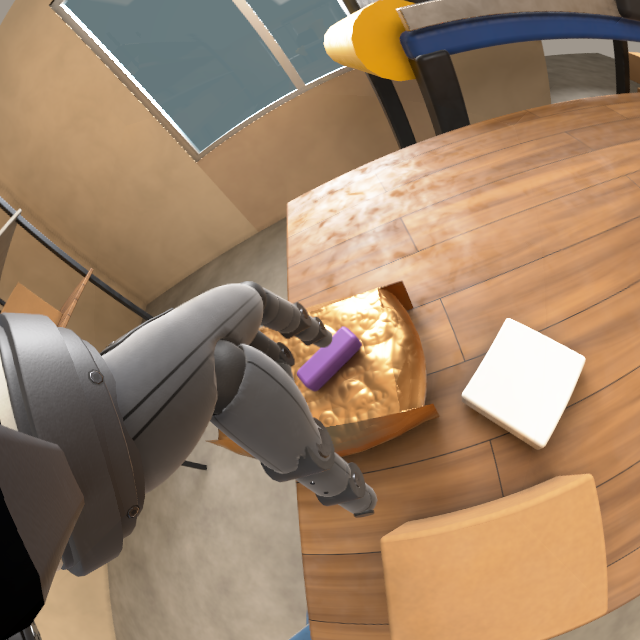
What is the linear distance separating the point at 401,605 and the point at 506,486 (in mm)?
146

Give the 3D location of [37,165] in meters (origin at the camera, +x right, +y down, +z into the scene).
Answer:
(-2.368, -1.295, 1.303)

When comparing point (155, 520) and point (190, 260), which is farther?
point (190, 260)

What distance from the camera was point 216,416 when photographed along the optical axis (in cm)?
8.2

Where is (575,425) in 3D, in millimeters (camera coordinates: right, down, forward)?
(248, 102, 187)

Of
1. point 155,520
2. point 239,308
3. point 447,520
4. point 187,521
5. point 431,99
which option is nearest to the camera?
point 239,308

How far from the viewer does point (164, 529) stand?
123.1 centimetres

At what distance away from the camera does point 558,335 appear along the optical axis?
0.776ft

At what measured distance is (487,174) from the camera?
39.8 cm

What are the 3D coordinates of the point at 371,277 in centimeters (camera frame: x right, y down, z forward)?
(7.5, -6.2, 40.8)

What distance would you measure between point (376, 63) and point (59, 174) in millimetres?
2536

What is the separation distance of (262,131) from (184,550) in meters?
2.628

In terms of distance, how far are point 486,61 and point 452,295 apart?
2.181 m

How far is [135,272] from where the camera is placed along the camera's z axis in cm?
246.9

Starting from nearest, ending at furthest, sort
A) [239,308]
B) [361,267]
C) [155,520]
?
[239,308], [361,267], [155,520]

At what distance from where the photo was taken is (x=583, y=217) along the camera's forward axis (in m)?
0.270

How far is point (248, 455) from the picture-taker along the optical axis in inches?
12.13

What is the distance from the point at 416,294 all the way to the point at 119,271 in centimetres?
303.7

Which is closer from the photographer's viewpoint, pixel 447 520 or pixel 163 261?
pixel 447 520

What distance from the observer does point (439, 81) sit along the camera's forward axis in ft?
1.706

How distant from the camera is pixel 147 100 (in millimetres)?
1269

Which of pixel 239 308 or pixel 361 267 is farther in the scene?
pixel 361 267

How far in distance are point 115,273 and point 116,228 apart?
1.989 ft
